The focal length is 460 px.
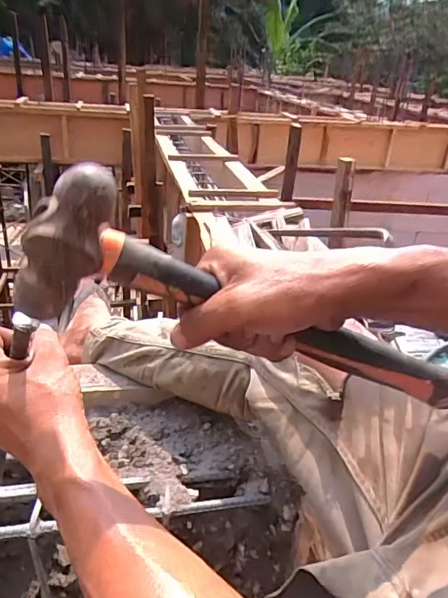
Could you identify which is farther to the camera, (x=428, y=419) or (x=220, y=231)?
(x=220, y=231)

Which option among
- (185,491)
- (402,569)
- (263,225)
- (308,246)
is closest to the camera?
(402,569)

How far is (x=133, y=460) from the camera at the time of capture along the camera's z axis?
2.045 ft

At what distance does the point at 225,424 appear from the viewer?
0.656 m

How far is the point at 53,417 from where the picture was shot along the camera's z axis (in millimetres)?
332

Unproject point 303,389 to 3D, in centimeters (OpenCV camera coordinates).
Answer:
(8.7, 9.8, 50.4)

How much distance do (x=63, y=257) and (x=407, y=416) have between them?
1.157ft

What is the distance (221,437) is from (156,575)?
0.406 metres

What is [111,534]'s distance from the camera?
0.873ft

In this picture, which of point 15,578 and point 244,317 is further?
point 15,578

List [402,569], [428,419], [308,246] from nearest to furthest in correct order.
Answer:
[402,569], [428,419], [308,246]

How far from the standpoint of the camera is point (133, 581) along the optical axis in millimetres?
242

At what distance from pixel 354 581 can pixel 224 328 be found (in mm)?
223

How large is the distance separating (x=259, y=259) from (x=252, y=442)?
0.388m

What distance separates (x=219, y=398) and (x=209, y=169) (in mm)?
1544

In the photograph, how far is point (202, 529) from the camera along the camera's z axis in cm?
62.7

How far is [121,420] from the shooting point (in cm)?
66.8

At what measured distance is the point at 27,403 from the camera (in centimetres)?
33.8

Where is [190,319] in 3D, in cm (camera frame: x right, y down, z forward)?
(-2.2, 1.4, 30.6)

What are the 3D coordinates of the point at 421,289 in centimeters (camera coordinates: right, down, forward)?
(12.7, -0.6, 30.0)

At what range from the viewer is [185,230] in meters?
1.582

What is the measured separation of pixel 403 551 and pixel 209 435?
0.331 meters

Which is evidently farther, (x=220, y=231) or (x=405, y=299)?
(x=220, y=231)
